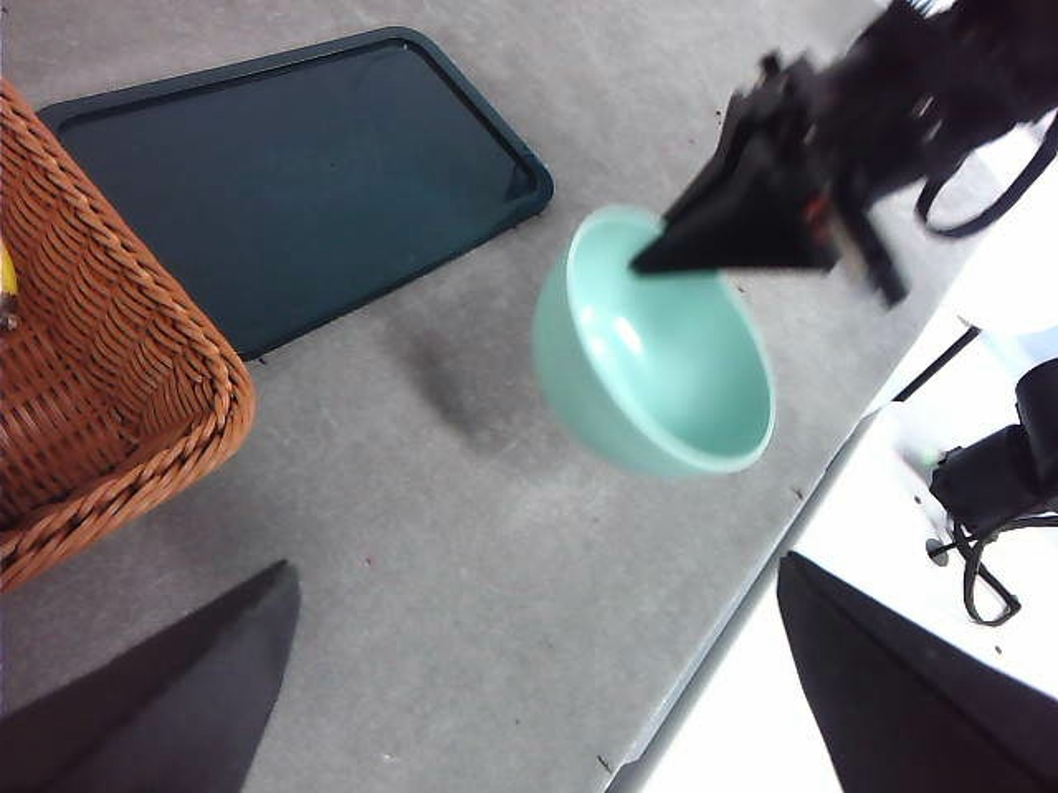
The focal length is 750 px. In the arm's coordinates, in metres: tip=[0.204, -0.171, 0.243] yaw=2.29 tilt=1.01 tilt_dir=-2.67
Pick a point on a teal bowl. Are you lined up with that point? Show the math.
Teal bowl: at (652, 362)
Where the gripper would land if it went straight down: (335, 779)
Offset right in the picture ≈ 0.125 m
Offset up in the picture ≈ 0.195 m
Picture right, in the arm's axes = (cos(yaw), sin(yaw)) = (cos(2.29), sin(2.29)) = (-0.659, 0.752)
Picture up, in the arm's axes = (-sin(yaw), cos(yaw)) = (-0.752, -0.659)
Move = offset right × picture right + offset up × picture up = 0.125 × (-0.659, 0.752) + 0.195 × (-0.752, -0.659) = (-0.229, -0.035) m
New position = tip + move = (0.204, -0.171) + (-0.229, -0.035) = (-0.025, -0.206) m
Distance to move = √((-0.229)² + (-0.035)²) = 0.232 m
Lined up (within 0.02 m)? 0.232 ≥ 0.02, so no
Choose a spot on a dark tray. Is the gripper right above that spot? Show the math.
Dark tray: at (295, 182)
Where the gripper would land if it went straight down: (335, 779)
Offset right in the picture ≈ -0.070 m
Offset up in the picture ≈ 0.292 m
Picture right, in the arm's axes = (cos(yaw), sin(yaw)) = (cos(2.29), sin(2.29)) = (-0.659, 0.752)
Picture up, in the arm's axes = (-sin(yaw), cos(yaw)) = (-0.752, -0.659)
Move = offset right × picture right + offset up × picture up = -0.070 × (-0.659, 0.752) + 0.292 × (-0.752, -0.659) = (-0.173, -0.245) m
New position = tip + move = (0.204, -0.171) + (-0.173, -0.245) = (0.031, -0.416) m
Distance to move = √((-0.173)² + (-0.245)²) = 0.300 m
Lined up (within 0.02 m)? 0.300 ≥ 0.02, so no
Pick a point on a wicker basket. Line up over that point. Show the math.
Wicker basket: at (126, 395)
Where the gripper would land if it went straight down: (335, 779)
Offset right in the picture ≈ -0.109 m
Offset up in the picture ≈ 0.132 m
Picture right, in the arm's axes = (cos(yaw), sin(yaw)) = (cos(2.29), sin(2.29)) = (-0.659, 0.752)
Picture up, in the arm's axes = (-sin(yaw), cos(yaw)) = (-0.752, -0.659)
Move = offset right × picture right + offset up × picture up = -0.109 × (-0.659, 0.752) + 0.132 × (-0.752, -0.659) = (-0.027, -0.169) m
New position = tip + move = (0.204, -0.171) + (-0.027, -0.169) = (0.177, -0.340) m
Distance to move = √((-0.027)² + (-0.169)²) = 0.171 m
Lined up already (within 0.02 m)? 0.171 ≥ 0.02, so no
